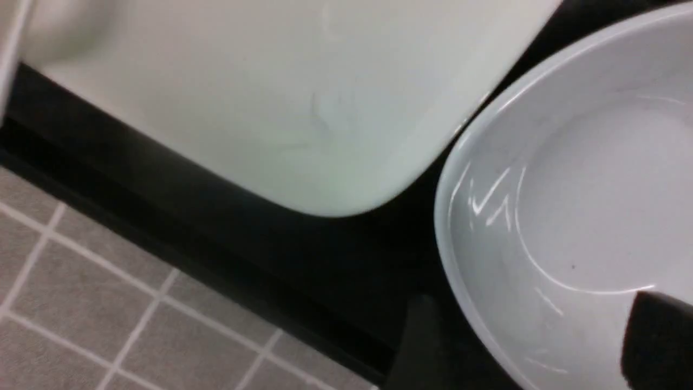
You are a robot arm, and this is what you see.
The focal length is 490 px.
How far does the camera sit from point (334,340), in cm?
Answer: Roughly 20 cm.
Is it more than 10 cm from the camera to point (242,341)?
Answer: Yes.
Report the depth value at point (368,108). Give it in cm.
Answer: Roughly 17 cm.
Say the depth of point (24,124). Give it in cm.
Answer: Roughly 18 cm.
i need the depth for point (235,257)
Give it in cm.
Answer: Roughly 19 cm.
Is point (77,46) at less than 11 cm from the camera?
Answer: No.
